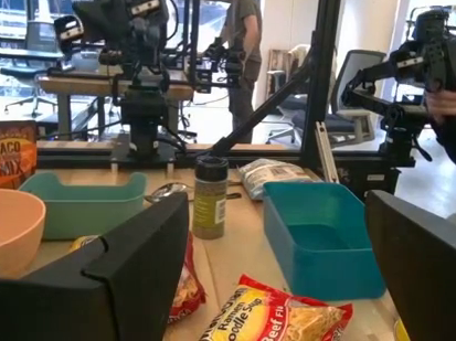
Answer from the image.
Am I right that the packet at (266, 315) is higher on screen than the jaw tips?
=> no
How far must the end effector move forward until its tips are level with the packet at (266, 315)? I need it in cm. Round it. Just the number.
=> 14
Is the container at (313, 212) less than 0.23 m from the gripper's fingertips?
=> no
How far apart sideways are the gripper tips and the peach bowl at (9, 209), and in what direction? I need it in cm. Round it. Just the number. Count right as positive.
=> -28
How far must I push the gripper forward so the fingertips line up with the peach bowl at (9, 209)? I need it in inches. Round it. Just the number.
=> 10
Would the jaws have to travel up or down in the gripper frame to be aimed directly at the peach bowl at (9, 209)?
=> down
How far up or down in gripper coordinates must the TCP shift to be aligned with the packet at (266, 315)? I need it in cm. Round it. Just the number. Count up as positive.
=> -18
